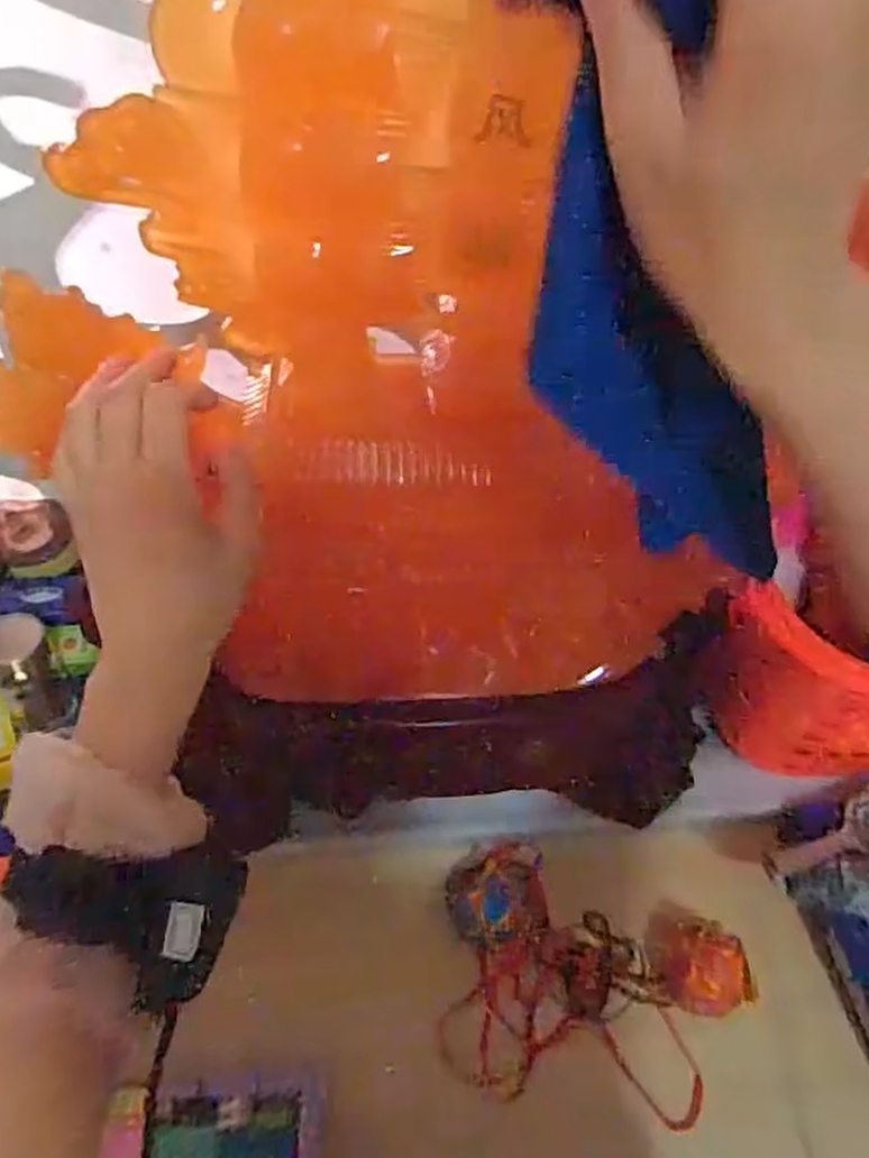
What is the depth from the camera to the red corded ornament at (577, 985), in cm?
65.4
